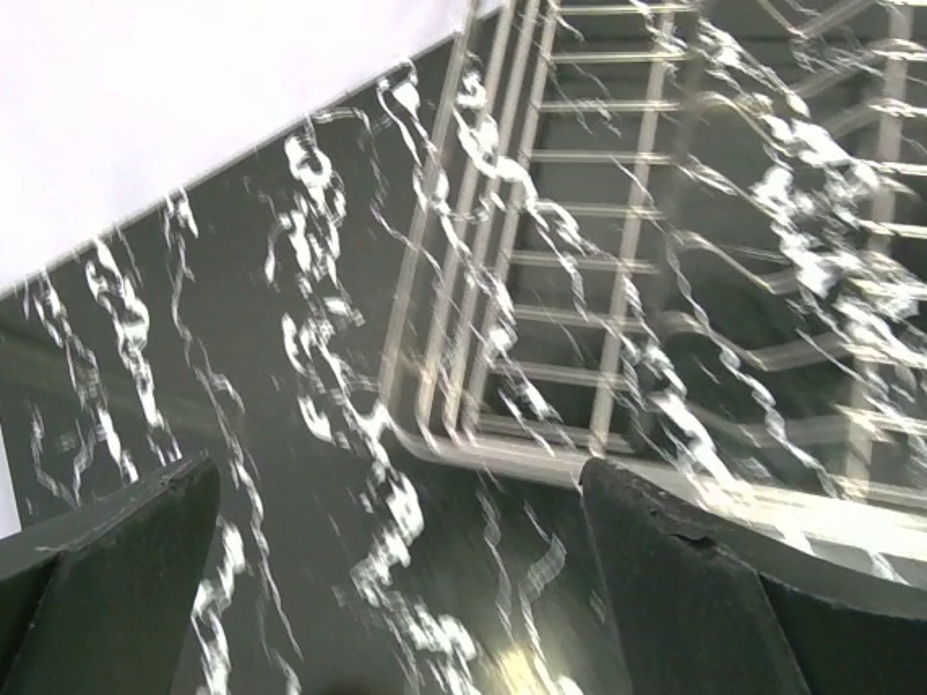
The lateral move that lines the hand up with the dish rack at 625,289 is 11.7 centimeters to the right.
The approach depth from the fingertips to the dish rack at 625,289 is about 18.0 centimeters.
